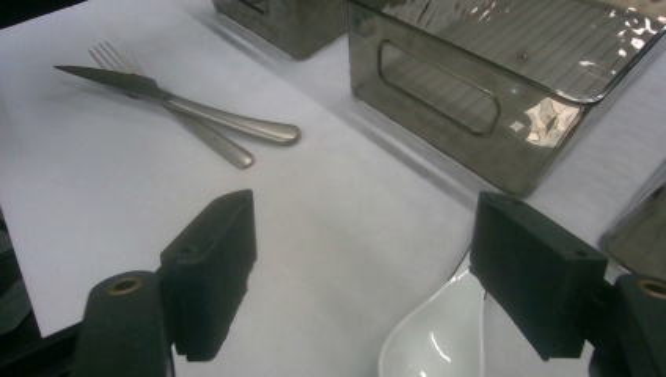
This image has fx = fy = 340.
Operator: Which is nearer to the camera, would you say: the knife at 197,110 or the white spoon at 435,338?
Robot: Checking the knife at 197,110 against the white spoon at 435,338, the one with less depth is the white spoon.
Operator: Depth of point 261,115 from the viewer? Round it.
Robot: The depth of point 261,115 is 0.27 m.
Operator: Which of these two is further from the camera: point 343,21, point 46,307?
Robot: Depth comparison of point 343,21 and point 46,307: the farther is point 343,21.
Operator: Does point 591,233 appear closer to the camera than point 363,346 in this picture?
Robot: No.
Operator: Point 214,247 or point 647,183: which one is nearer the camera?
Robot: The nearer to the camera, of point 214,247 and point 647,183, is point 214,247.
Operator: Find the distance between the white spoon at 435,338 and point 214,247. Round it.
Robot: Point 214,247 lies at a distance from the white spoon at 435,338 of about 0.13 m.
